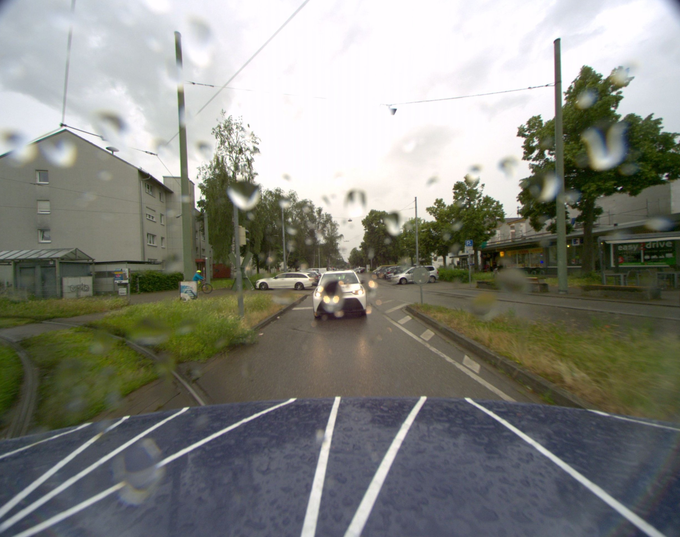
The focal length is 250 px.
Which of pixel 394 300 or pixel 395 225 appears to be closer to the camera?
pixel 394 300

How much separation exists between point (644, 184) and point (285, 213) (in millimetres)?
33793

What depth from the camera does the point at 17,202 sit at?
2214 cm

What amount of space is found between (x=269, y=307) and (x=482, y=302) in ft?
31.2

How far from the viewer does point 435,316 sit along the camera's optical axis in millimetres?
7508

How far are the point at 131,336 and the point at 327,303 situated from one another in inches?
204

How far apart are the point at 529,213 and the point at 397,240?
32443 mm

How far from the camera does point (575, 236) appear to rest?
70.0 ft

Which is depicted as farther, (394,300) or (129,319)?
(394,300)

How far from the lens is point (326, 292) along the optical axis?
8095 millimetres

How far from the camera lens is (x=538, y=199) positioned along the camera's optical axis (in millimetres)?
15354

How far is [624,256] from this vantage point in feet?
65.3

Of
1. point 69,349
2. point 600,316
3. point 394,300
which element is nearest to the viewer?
point 69,349

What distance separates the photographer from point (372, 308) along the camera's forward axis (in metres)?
10.2

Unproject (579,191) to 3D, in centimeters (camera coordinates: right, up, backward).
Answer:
(1448, 467, -1542)

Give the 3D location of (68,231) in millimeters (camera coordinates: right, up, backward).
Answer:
(-24639, 3386, -22963)

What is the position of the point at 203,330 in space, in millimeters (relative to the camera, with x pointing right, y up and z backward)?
(-3088, -1395, -5720)

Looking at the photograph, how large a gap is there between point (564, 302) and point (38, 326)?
19.6 metres

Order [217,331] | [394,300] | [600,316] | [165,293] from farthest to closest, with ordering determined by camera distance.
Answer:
1. [165,293]
2. [394,300]
3. [600,316]
4. [217,331]

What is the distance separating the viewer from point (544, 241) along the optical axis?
25094 mm

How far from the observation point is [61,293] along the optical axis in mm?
15564

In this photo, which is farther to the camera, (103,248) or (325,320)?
(103,248)

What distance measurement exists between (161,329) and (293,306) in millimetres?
5668
